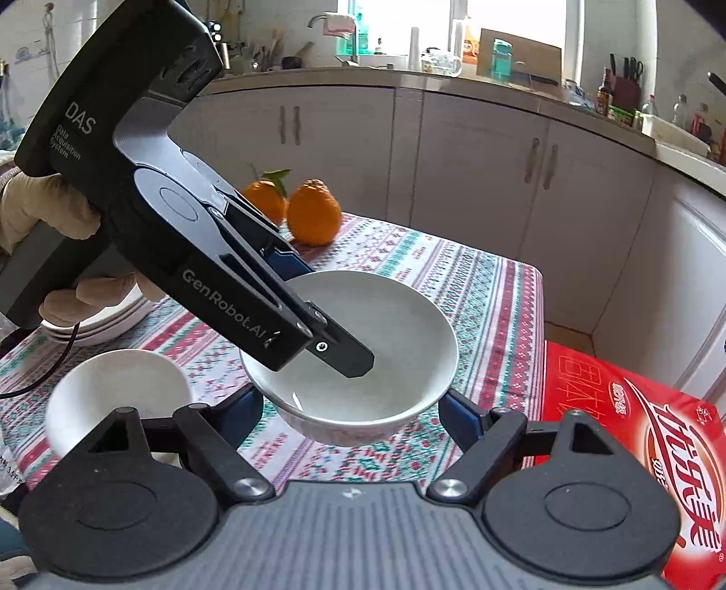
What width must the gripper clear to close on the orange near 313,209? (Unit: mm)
about 78 mm

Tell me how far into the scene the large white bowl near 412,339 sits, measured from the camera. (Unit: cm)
about 18.2 cm

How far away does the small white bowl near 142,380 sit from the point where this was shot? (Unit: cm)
about 22.4 cm

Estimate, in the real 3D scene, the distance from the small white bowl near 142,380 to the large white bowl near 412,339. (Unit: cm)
about 20.4 cm

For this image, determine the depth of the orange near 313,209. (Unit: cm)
about 44.5 cm

